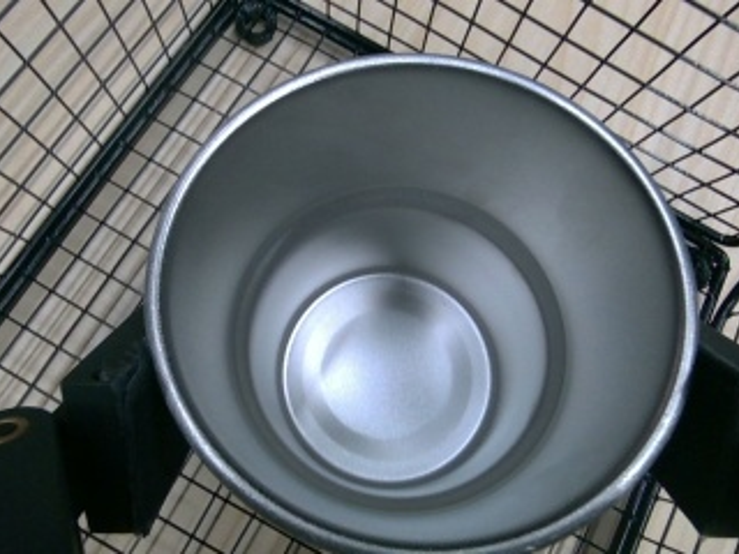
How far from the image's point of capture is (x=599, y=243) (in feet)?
0.265

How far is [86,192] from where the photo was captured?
16.4 centimetres

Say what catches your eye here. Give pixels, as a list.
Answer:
- shiny steel cup (421, 312)

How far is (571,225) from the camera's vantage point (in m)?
0.084

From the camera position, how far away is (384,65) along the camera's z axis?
75 mm

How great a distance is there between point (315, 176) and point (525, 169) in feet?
0.118

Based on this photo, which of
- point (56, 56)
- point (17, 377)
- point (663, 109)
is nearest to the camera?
point (17, 377)

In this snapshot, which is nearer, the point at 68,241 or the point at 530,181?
the point at 530,181

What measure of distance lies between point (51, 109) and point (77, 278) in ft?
0.206

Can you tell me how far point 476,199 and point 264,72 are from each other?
12.3 cm

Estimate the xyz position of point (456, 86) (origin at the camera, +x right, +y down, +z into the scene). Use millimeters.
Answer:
(13, -29, 78)

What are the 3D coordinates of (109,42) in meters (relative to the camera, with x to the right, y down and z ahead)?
(-0.095, -0.086, 0.180)

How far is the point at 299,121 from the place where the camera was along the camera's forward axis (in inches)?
3.05

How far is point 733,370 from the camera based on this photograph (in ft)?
0.213

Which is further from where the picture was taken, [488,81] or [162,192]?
[162,192]

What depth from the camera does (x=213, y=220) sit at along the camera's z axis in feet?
0.249

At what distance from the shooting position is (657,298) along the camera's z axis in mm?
72

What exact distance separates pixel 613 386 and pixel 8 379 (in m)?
0.171
